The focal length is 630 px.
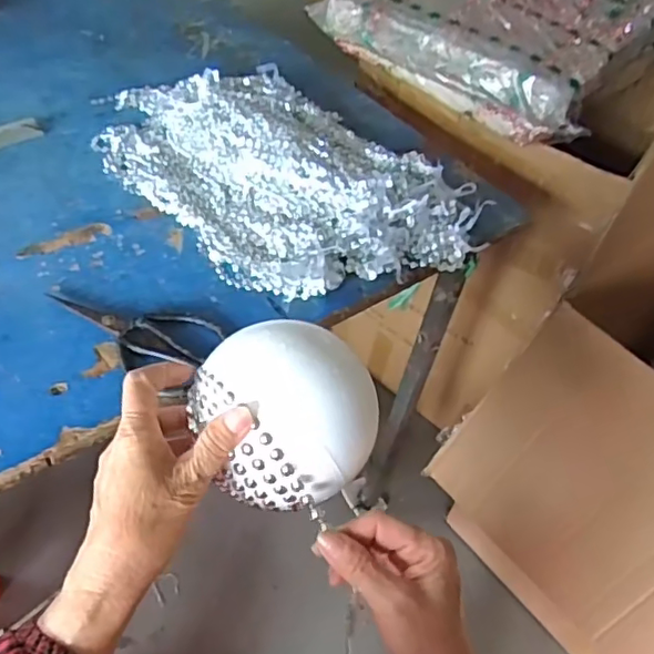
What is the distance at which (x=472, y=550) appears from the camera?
48.31 inches

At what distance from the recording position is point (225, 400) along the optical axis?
0.341 m

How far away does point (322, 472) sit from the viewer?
1.129ft

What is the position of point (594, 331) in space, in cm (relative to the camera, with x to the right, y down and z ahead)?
(33.0, 1.0, 79.0)

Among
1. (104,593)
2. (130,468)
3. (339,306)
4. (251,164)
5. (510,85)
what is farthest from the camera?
(510,85)

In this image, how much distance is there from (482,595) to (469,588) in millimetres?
29

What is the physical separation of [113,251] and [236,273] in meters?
0.133

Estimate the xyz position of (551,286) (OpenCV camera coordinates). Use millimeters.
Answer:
(365, -60, 1049)

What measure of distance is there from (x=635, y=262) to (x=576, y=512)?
788 millimetres

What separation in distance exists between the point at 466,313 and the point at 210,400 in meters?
0.881

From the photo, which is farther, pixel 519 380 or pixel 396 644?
pixel 519 380

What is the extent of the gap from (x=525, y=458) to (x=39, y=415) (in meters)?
0.604

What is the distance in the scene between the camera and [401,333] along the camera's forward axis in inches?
53.83

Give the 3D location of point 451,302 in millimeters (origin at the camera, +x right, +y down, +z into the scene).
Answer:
(171, -30, 880)

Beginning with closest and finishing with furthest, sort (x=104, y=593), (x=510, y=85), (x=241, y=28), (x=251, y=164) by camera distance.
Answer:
(x=104, y=593)
(x=251, y=164)
(x=510, y=85)
(x=241, y=28)

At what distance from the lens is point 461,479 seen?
882 millimetres

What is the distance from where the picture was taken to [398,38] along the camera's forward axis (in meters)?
0.884

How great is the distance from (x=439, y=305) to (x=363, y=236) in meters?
0.245

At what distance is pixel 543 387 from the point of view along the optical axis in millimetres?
819

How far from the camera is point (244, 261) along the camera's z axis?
26.22 inches

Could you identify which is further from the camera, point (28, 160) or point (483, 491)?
point (483, 491)

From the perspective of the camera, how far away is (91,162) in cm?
77.7
